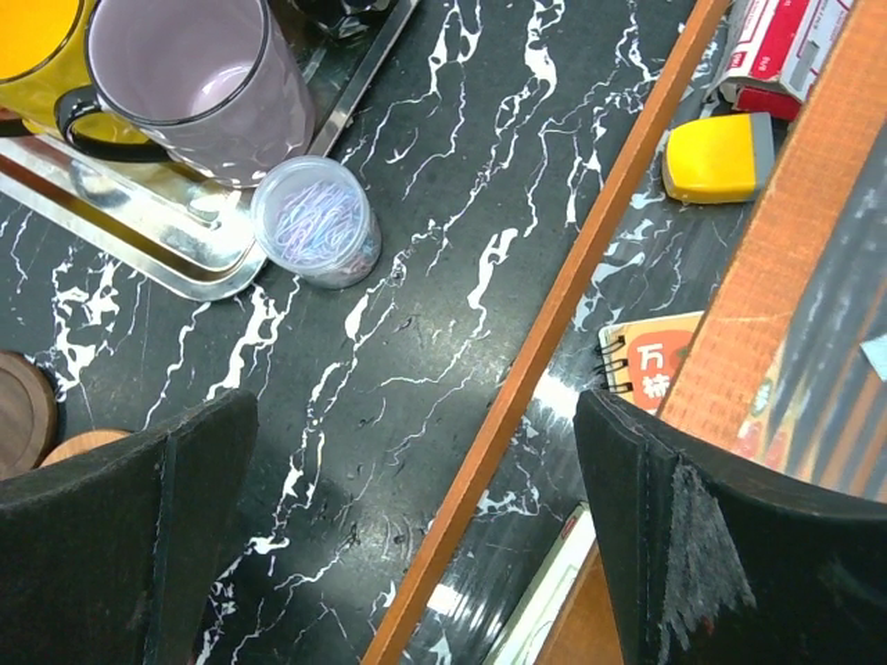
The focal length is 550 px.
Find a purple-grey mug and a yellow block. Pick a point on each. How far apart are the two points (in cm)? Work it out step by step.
Purple-grey mug: at (201, 72), depth ≈ 32.0 cm
Yellow block: at (718, 158), depth ≈ 28.7 cm
Gap across the image ≈ 29.6 cm
Depth gap = 32.0 - 28.7 = 3.3 cm
Total distance = √(gap across the image² + depth gap²) = √(29.6² + 3.3²) = 29.8 cm
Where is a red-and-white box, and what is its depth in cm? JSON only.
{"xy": [780, 40], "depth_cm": 27.7}
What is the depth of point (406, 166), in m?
0.33
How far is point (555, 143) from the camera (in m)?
0.32
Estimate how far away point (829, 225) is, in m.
0.15
